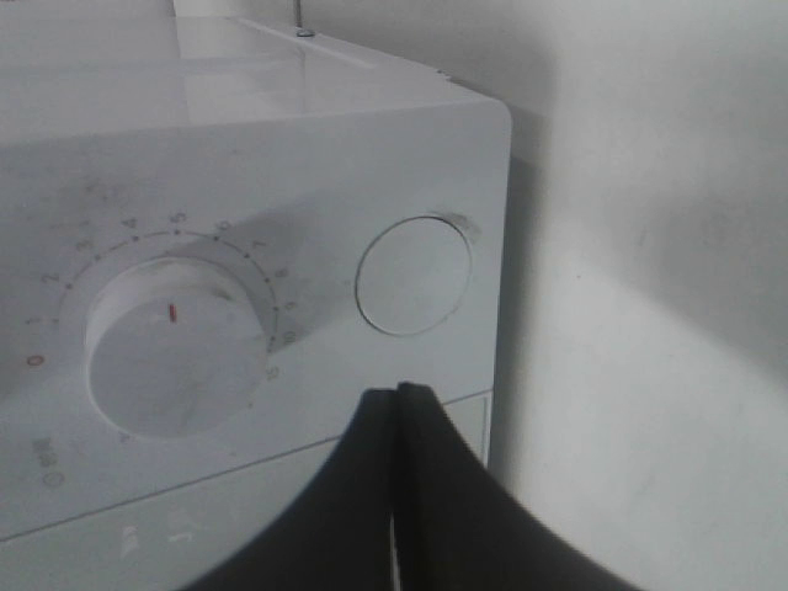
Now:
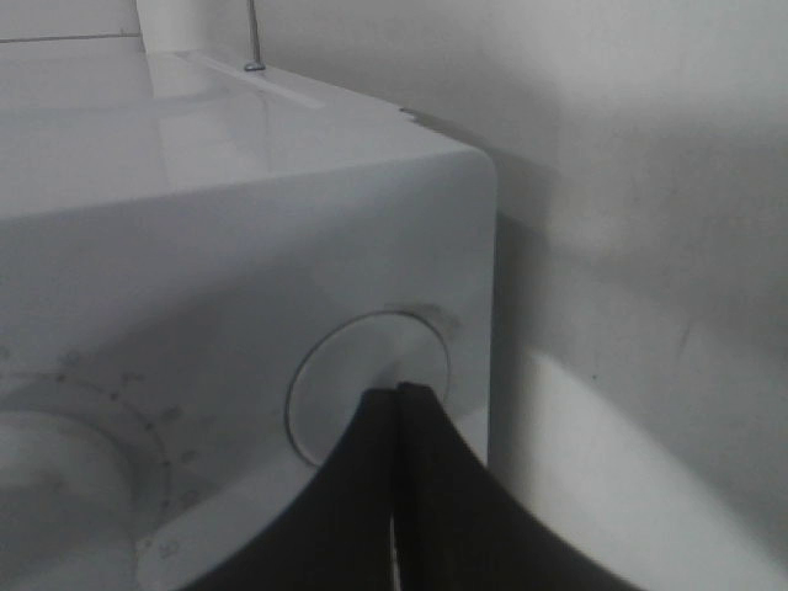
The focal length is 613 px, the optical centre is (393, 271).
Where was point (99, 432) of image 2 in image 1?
[238, 278]
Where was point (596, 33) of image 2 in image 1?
[592, 20]
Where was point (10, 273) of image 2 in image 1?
[194, 163]
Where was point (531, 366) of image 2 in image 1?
[529, 273]
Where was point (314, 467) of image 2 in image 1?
[375, 328]
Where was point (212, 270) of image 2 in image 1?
[316, 173]
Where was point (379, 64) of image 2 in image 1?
[418, 35]
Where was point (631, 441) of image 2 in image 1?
[598, 318]
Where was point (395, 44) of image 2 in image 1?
[434, 19]
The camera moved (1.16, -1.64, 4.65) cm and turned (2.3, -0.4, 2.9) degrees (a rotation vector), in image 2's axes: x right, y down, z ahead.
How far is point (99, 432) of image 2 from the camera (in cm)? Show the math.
Same point in image 1: (238, 278)
Lens distortion: small
Without the rotation = (238, 278) rotated by (-2.3, 0.4, -2.9) degrees = (243, 310)
Disparity in x = 243 - 99 = 144 px
Pixels from centre = 243 - 393 = -150 px
Depth = (focal length × move right - pixels from centre × move ahead) / disparity = (613 × 1.16 - (-150) × 4.65) / 144 = (711.08 - (-697.5)) / 144 = 1408.58 / 144 = 9.8 cm
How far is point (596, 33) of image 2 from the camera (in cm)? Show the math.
Same point in image 1: (592, 20)
Lens distortion: small
Without the rotation = (592, 20) rotated by (-2.3, 0.4, -2.9) degrees = (581, 38)
Disparity in x = 581 - 596 = -15 px
Pixels from centre = 581 - 393 = 188 px
Depth = (focal length × move right - pixels from centre × move ahead) / disparity = (613 × 1.16 - 188 × 4.65) / (-15) = (711.08 - 874.2) / (-15) = -163.12 / (-15) = 10.9 cm
